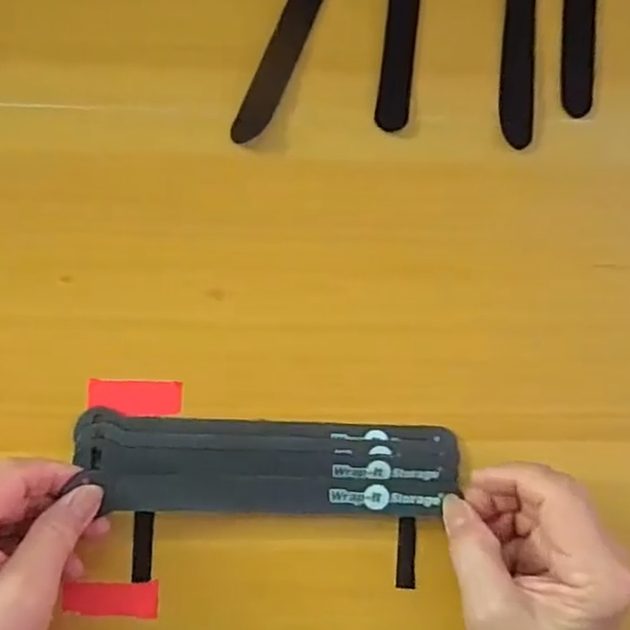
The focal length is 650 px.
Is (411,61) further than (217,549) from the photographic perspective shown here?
Yes

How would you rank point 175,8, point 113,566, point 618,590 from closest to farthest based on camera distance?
point 618,590 < point 113,566 < point 175,8

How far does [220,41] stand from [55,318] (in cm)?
17.6

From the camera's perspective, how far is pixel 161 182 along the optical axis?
1.149 ft

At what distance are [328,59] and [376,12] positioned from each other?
0.039 metres

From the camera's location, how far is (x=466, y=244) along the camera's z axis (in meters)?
0.360

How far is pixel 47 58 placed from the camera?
1.141 ft

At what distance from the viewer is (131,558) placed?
0.325 meters

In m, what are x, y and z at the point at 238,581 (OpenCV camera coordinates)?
(-0.041, 0.143, 0.339)

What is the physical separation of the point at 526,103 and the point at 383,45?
0.282 feet

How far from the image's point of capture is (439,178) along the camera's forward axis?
0.360 metres

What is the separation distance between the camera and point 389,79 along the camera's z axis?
367 millimetres

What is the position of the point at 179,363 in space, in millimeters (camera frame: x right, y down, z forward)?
(-72, 26, 338)

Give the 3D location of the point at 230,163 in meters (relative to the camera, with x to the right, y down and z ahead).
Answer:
(-0.047, -0.081, 0.352)

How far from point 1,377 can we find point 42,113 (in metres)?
0.144

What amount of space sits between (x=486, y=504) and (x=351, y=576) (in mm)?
81

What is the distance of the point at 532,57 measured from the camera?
0.380 metres

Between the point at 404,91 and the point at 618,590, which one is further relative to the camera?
the point at 404,91

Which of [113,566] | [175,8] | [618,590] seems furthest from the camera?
[175,8]

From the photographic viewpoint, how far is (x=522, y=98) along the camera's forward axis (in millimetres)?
377

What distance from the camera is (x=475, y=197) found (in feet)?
1.190

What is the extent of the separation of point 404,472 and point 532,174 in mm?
177
